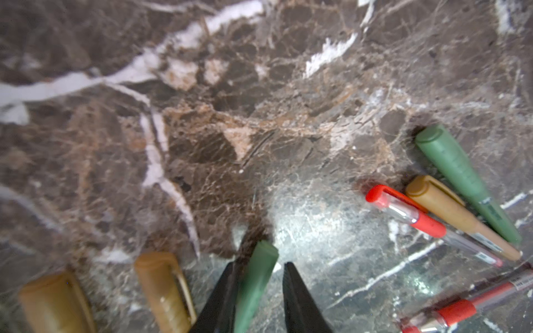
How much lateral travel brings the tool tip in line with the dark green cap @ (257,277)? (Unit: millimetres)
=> left by 2
